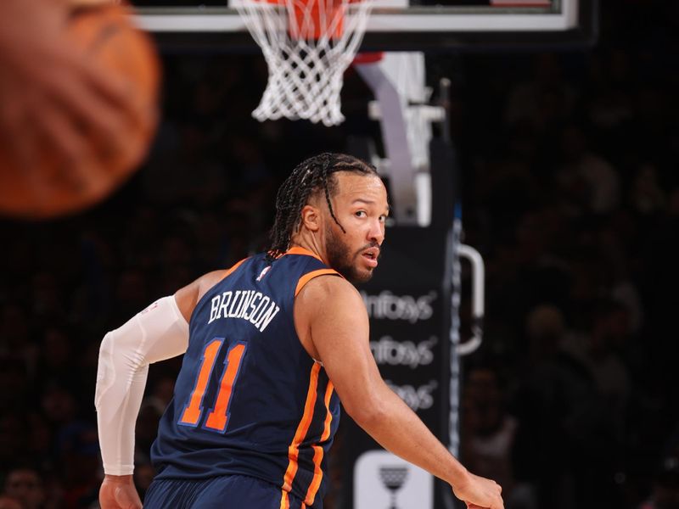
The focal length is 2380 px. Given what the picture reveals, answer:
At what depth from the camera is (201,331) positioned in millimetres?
6711

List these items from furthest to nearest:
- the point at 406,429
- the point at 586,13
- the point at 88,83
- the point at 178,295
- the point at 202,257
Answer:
the point at 202,257 > the point at 586,13 > the point at 178,295 > the point at 406,429 > the point at 88,83

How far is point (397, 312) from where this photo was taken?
36.2ft

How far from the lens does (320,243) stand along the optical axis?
22.5 ft

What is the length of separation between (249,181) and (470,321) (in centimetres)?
332

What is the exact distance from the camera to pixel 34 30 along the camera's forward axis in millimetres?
3420

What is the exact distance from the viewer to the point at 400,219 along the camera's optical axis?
11.5 m

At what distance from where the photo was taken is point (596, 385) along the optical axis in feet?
50.1

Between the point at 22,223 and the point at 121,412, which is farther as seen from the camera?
the point at 22,223

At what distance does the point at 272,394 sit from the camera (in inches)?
250

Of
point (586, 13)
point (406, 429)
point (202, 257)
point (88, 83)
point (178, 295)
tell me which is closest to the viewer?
point (88, 83)

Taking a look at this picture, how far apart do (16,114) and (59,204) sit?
364 millimetres

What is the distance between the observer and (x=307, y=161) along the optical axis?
7.19 meters

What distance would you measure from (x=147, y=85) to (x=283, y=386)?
8.61ft

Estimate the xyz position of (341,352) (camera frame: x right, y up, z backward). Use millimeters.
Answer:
(5, -249, -6031)

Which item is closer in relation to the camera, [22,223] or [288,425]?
[288,425]

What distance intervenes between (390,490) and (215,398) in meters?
4.50

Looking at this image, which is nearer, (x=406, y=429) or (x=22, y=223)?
(x=406, y=429)

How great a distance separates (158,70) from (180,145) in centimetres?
1565

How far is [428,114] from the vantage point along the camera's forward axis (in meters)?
12.1

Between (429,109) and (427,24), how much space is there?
2.72m

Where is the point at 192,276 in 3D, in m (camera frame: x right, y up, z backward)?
(-1.04, -0.15, -16.78)

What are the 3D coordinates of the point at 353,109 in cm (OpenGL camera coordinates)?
(7, 77, -1266)
